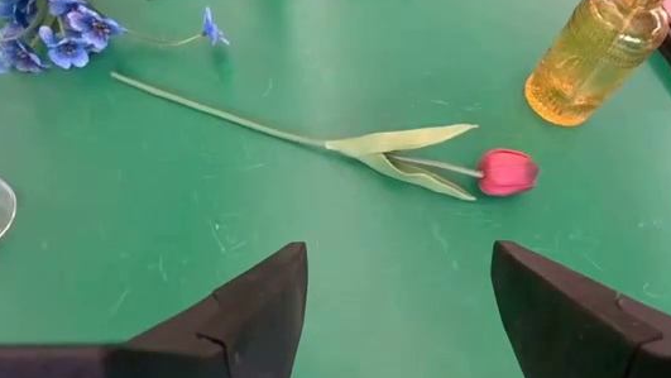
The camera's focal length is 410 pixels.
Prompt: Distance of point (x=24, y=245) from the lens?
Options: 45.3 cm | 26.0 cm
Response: 26.0 cm

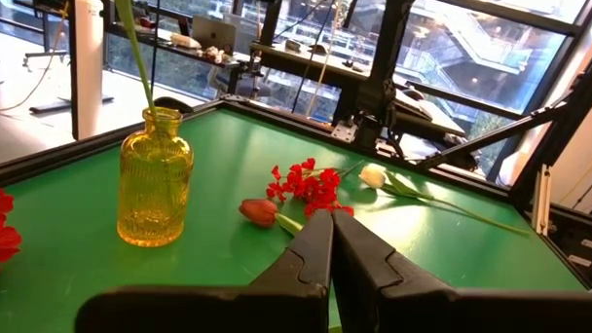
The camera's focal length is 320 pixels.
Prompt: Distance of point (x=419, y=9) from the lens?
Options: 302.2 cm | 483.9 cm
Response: 302.2 cm

